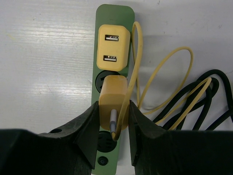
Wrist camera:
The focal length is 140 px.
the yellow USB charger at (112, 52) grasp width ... 2.9 cm
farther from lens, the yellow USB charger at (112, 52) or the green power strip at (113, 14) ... the green power strip
